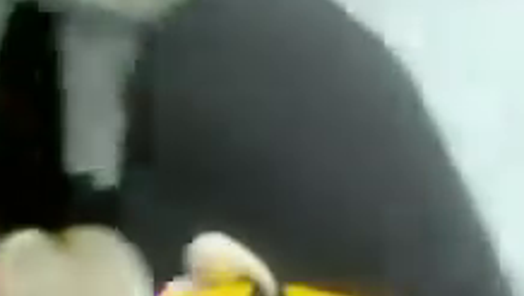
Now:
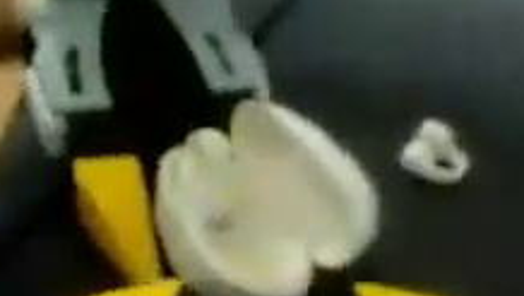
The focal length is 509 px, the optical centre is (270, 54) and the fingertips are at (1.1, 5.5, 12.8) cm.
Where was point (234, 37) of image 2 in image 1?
[109, 112]
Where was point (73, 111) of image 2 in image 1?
out of view
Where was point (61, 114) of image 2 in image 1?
out of view
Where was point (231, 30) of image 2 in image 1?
[111, 99]
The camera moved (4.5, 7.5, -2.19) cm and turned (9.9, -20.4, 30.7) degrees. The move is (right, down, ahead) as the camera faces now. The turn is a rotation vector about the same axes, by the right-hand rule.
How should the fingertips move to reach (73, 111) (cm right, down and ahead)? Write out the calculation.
In image 1: out of view, so can't triangulate
Estimated depth ≈ 16.5 cm
Right of the camera ≈ -6.8 cm
Down from the camera ≈ 2.0 cm
From the fingertips = (right, down, depth) - fingertips = (-6.8, 2.0, 16.5) - (1.1, 5.5, 12.8) = (-7.9, -3.5, 3.7) cm
Between the fingers? no
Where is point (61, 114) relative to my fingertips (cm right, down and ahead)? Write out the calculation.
In image 1: out of view, so can't triangulate
Estimated depth ≈ 16.3 cm
Right of the camera ≈ -7.2 cm
Down from the camera ≈ 2.1 cm
From the fingertips = (right, down, depth) - fingertips = (-7.2, 2.1, 16.3) - (1.1, 5.5, 12.8) = (-8.3, -3.4, 3.5) cm
Between the fingers? no
